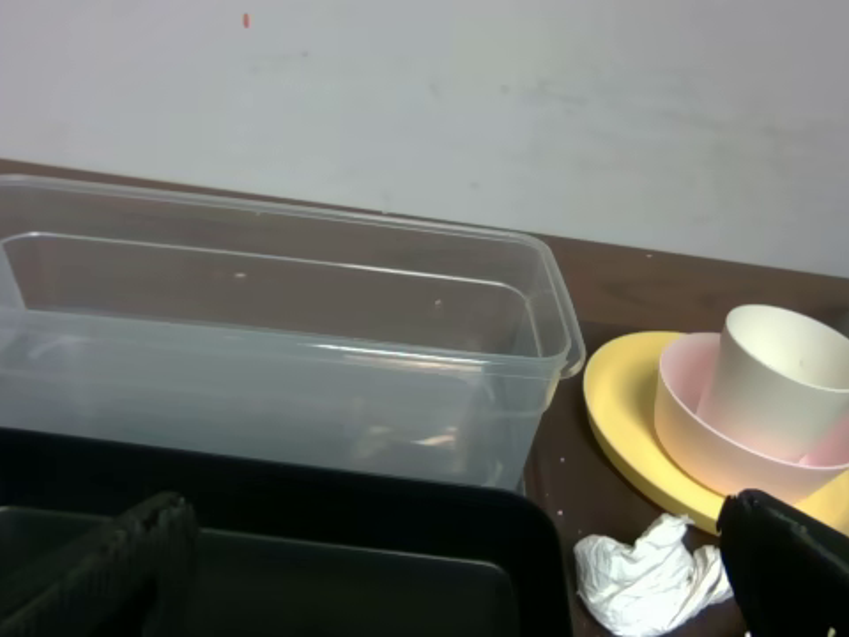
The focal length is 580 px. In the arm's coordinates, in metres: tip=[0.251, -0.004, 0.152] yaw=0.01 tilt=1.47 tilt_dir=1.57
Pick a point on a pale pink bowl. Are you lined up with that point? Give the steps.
Pale pink bowl: pixel (718, 441)
Going straight down, the gripper lands: below the picture
Offset right in the picture ~ 0.157 m
Offset up in the picture ~ 0.158 m
Picture right, in the arm's axes = (cos(yaw), sin(yaw)) = (cos(0.01), sin(0.01)) = (1.000, 0.010)
Picture up, in the arm's axes = (-sin(yaw), cos(yaw)) = (-0.010, 1.000)
Move = offset right * picture right + offset up * picture up = 0.157 * (1.000, 0.010) + 0.158 * (-0.010, 1.000) = (0.155, 0.160) m
Goal = tip + move = (0.251, -0.004) + (0.155, 0.160) = (0.406, 0.156) m
Distance to move = sqrt(0.155**2 + 0.160**2) = 0.223 m
Lined up (within 0.02 m)? 0.223 >= 0.02, so no
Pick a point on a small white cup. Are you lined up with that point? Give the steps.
Small white cup: pixel (789, 383)
Going straight down, the gripper lands: below the picture
Offset right in the picture ~ 0.177 m
Offset up in the picture ~ 0.159 m
Picture right, in the arm's axes = (cos(yaw), sin(yaw)) = (cos(0.01), sin(0.01)) = (1.000, 0.010)
Picture up, in the arm's axes = (-sin(yaw), cos(yaw)) = (-0.010, 1.000)
Move = offset right * picture right + offset up * picture up = 0.177 * (1.000, 0.010) + 0.159 * (-0.010, 1.000) = (0.175, 0.161) m
Goal = tip + move = (0.251, -0.004) + (0.175, 0.161) = (0.426, 0.157) m
Distance to move = sqrt(0.175**2 + 0.161**2) = 0.238 m
Lined up (within 0.02 m)? 0.238 >= 0.02, so no
